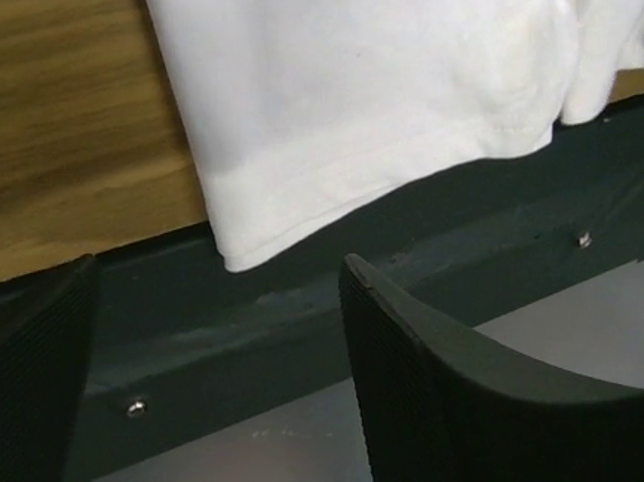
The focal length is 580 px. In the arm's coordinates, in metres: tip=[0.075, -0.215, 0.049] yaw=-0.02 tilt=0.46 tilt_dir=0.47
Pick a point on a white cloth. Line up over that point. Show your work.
White cloth: pixel (383, 8)
Where the gripper would land: (166, 178)
Error right in the image ≈ 0.069 m
Error up in the image ≈ 0.045 m
Image right, in the arm's axes = (cos(yaw), sin(yaw)) = (cos(-0.02), sin(-0.02)) = (1.000, -0.020)
Image up, in the arm's axes = (-sin(yaw), cos(yaw)) = (0.020, 1.000)
Move = error right × image right + error up × image up = 0.069 × (1.000, -0.020) + 0.045 × (0.020, 1.000) = (0.070, 0.044) m
Goal = tip + move = (0.075, -0.215) + (0.070, 0.044) = (0.145, -0.171) m
Distance to move = √(0.070² + 0.044²) = 0.083 m
Lined up to begin with (within 0.02 m)? 0.083 ≥ 0.02, so no
